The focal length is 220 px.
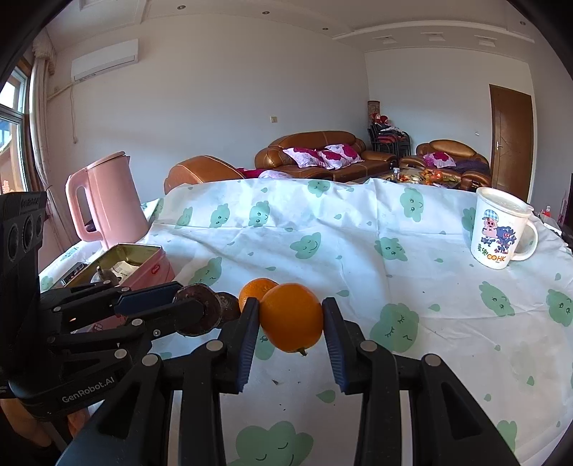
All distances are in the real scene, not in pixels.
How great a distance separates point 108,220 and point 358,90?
4.647 m

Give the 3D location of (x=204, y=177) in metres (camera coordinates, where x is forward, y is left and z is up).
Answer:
(1.249, 0.529, 0.429)

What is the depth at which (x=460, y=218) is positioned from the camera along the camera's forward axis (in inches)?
11.58

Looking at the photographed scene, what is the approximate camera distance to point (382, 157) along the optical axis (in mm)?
3046

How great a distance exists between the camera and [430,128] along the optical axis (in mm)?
3006

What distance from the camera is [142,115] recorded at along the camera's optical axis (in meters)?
1.637

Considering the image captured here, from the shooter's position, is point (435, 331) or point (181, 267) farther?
point (181, 267)

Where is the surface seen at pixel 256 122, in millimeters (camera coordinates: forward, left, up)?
(2520, 433, 1618)

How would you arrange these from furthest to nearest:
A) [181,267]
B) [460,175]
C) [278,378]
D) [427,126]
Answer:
1. [427,126]
2. [460,175]
3. [181,267]
4. [278,378]

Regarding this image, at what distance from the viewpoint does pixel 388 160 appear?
299.3cm

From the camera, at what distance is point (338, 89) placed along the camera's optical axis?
3112mm

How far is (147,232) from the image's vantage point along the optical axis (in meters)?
0.461

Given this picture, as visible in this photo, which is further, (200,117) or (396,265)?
(200,117)

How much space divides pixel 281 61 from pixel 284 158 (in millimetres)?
1627

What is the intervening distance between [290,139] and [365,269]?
282.9 cm

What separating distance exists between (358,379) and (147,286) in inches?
10.60

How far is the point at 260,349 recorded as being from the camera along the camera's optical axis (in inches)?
7.03

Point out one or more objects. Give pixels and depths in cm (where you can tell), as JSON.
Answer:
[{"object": "cartoon mug", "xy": [501, 233]}, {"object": "whole orange", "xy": [291, 319], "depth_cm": 10.6}, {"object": "pink kettle", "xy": [107, 201], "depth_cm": 35.5}, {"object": "table", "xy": [358, 229], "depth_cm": 34.9}, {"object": "smaller dark fruit", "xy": [227, 304]}]
